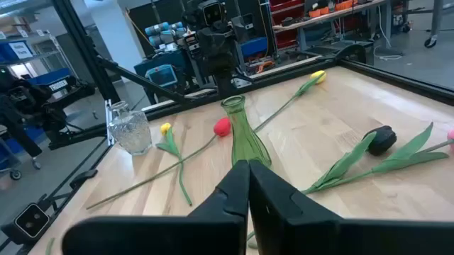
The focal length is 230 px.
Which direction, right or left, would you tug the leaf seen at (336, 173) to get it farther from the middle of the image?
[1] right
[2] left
[1] right
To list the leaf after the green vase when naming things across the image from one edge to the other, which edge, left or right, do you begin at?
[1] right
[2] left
[2] left
